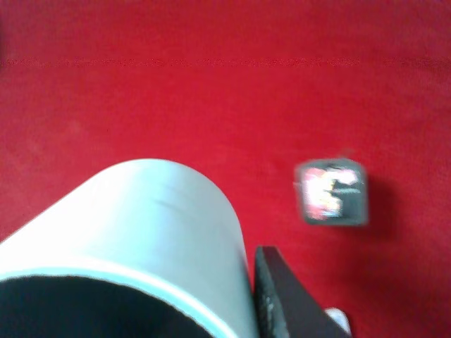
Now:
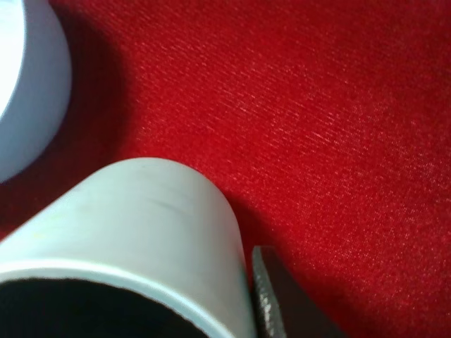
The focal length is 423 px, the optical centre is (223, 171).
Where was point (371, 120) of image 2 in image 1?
out of view
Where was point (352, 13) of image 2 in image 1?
out of view
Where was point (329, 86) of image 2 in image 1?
out of view
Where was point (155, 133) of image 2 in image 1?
[18, 33]
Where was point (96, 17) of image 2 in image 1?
out of view
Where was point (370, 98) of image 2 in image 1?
out of view
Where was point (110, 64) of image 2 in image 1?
out of view
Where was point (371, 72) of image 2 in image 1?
out of view
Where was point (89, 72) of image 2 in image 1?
out of view
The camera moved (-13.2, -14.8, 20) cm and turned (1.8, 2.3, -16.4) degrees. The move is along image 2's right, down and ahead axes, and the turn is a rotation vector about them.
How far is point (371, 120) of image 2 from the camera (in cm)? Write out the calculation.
Match in image 1: out of view, so can't triangulate
Depth ≈ 18.5 cm
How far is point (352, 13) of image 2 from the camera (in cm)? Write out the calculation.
Match in image 1: out of view, so can't triangulate
Depth ≈ 18.9 cm
